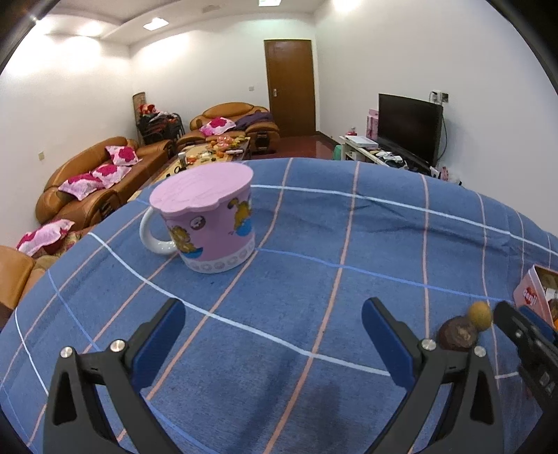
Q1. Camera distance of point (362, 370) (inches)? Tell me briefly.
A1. Point (362, 370) is at a depth of 4.7 in.

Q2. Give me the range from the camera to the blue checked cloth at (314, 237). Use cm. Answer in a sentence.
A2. Relative to the camera, the blue checked cloth at (314, 237) sits at a depth of 23.0 cm.

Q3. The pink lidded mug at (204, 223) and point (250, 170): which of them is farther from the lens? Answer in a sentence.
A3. As for the pink lidded mug at (204, 223) and point (250, 170), the farther away is point (250, 170).

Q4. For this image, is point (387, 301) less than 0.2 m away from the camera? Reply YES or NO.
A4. YES

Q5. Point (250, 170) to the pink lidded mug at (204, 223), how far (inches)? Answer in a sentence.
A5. The distance from point (250, 170) to the pink lidded mug at (204, 223) is 2.8 in.

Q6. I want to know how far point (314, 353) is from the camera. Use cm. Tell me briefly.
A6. Looking through the camera, point (314, 353) is about 13.3 cm away.

